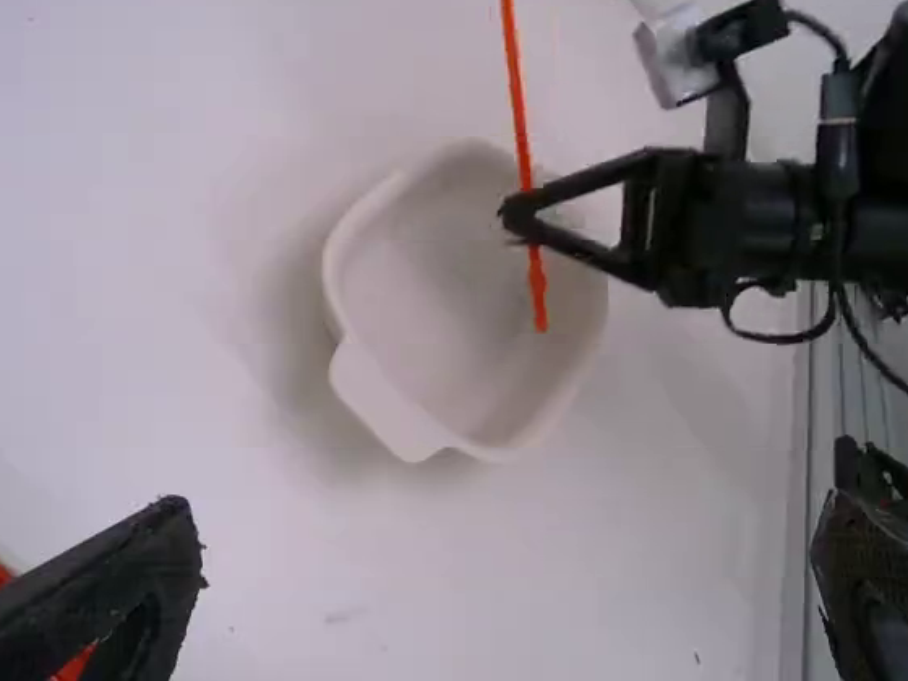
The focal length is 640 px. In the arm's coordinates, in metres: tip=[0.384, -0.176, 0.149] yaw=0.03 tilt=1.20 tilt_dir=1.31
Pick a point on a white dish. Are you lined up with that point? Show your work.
White dish: at (443, 364)
Where the gripper would land if it went straight down: (186, 660)
Gap right in the picture ≈ 0.090 m
Gap up in the picture ≈ 0.147 m
Picture right, in the arm's axes = (cos(yaw), sin(yaw)) = (cos(0.03), sin(0.03)) = (1.000, 0.030)
Picture up, in the arm's axes = (-sin(yaw), cos(yaw)) = (-0.030, 1.000)
Move = gap right · picture right + gap up · picture up = 0.090 · (1.000, 0.030) + 0.147 · (-0.030, 1.000) = (0.086, 0.150) m
Target = tip + move = (0.384, -0.176) + (0.086, 0.150) = (0.470, -0.026) m
Distance to move = √(0.086² + 0.150²) = 0.173 m
Lined up (within 0.02 m)? 0.173 ≥ 0.02, so no
